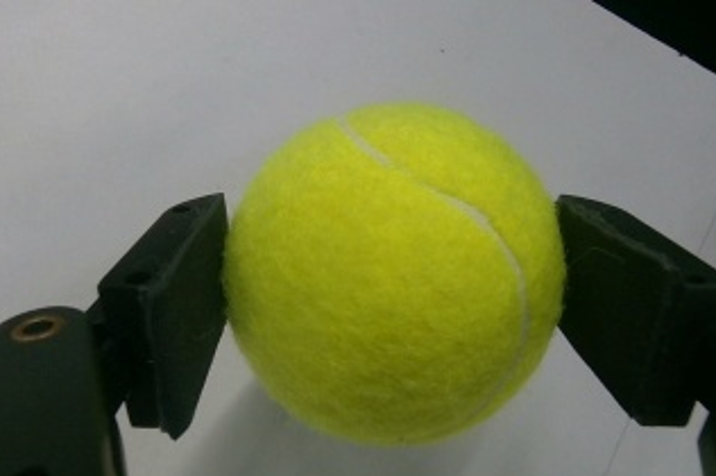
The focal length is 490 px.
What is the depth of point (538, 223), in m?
0.091
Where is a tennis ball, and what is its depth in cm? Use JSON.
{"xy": [395, 270], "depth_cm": 8.1}
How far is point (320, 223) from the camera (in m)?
0.085
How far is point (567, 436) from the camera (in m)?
0.161
